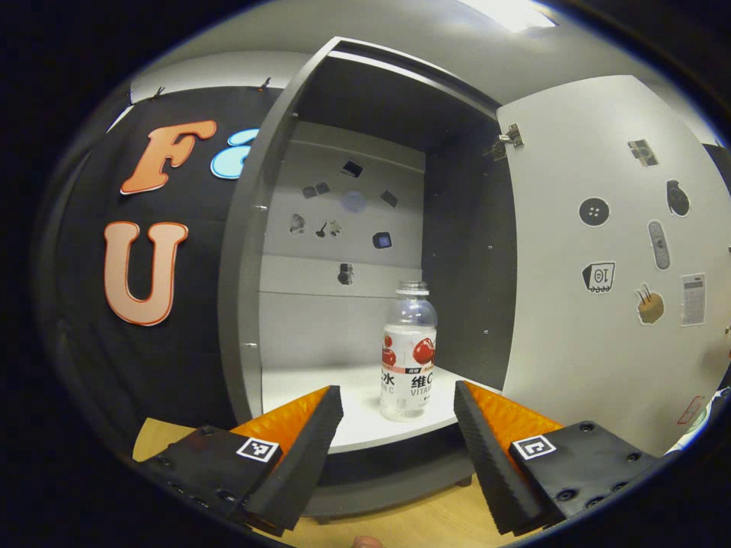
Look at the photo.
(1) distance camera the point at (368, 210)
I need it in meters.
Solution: 0.533 meters
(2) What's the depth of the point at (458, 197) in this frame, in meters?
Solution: 0.472 meters
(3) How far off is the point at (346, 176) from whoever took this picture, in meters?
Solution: 0.518 meters
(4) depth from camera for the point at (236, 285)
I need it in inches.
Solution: 6.0 inches
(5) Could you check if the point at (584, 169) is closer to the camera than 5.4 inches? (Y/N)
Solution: N
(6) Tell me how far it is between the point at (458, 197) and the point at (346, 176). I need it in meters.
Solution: 0.251 meters
